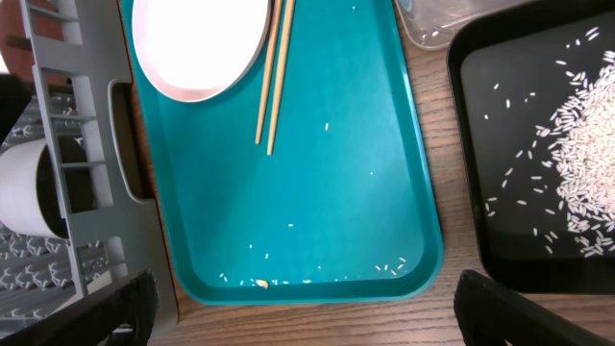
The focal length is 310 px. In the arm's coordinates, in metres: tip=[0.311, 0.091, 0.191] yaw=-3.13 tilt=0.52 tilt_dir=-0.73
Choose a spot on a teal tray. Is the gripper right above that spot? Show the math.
Teal tray: at (325, 205)
Spot straight below the gripper: (393, 194)
Offset right in the picture: about -0.064 m
Offset up in the picture: about -0.014 m
Picture right, in the arm's axes = (cos(yaw), sin(yaw)) = (cos(-3.13), sin(-3.13)) = (-1.000, -0.012)
Picture up, in the arm's axes = (-sin(yaw), cos(yaw)) = (0.012, -1.000)
Move = offset right * picture right + offset up * picture up = -0.064 * (-1.000, -0.012) + (-0.014) * (0.012, -1.000) = (0.064, 0.015) m
Target = tip + move = (0.311, 0.091) + (0.064, 0.015) = (0.375, 0.106) m
Distance to move = sqrt(0.064^2 + 0.015^2) = 0.066 m
Lined up (within 0.02 m)? 0.066 >= 0.02, so no
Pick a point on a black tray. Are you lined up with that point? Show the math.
Black tray: at (506, 48)
Spot straight below the gripper: (393, 194)
Offset right in the picture: about 0.079 m
Offset up in the picture: about 0.116 m
Picture right, in the arm's axes = (cos(yaw), sin(yaw)) = (cos(-3.13), sin(-3.13)) = (-1.000, -0.012)
Picture up, in the arm's axes = (-sin(yaw), cos(yaw)) = (0.012, -1.000)
Move = offset right * picture right + offset up * picture up = 0.079 * (-1.000, -0.012) + 0.116 * (0.012, -1.000) = (-0.078, -0.117) m
Target = tip + move = (0.311, 0.091) + (-0.078, -0.117) = (0.233, -0.026) m
Distance to move = sqrt((-0.078)^2 + (-0.117)^2) = 0.141 m
Lined up (within 0.02 m)? 0.141 >= 0.02, so no
